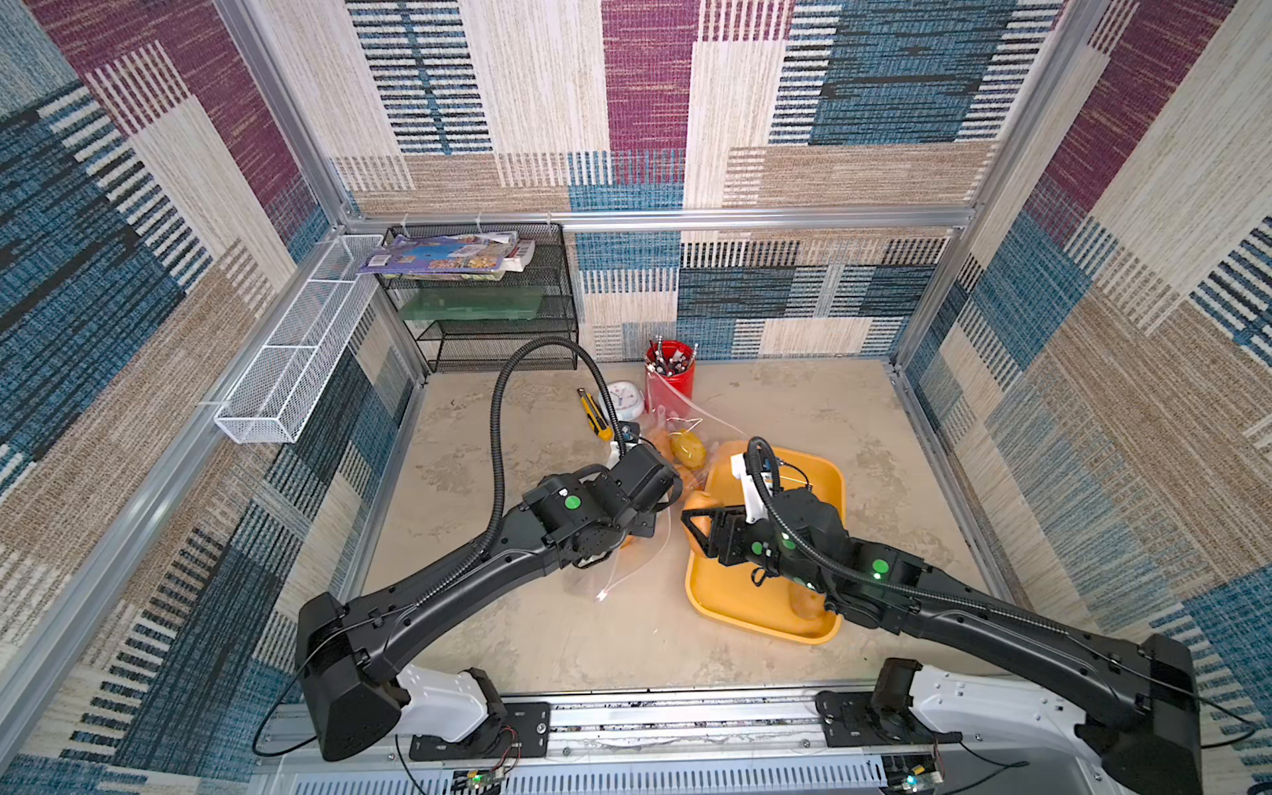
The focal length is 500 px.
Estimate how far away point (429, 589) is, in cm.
43.7
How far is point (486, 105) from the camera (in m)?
0.80
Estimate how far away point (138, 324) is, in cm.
56.7
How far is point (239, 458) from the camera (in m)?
0.71
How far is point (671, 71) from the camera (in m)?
0.77
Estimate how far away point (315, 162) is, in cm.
85.2
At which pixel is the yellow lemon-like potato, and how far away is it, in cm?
(689, 450), 95.9 cm
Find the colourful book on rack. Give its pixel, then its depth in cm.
(471, 255), 83.2 cm
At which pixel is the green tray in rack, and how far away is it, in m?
(476, 303), 0.983 m
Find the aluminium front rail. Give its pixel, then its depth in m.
(735, 742), 0.742 m
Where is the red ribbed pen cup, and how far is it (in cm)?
(670, 364), 101.3 cm
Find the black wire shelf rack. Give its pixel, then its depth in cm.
(483, 297), 105.8 cm
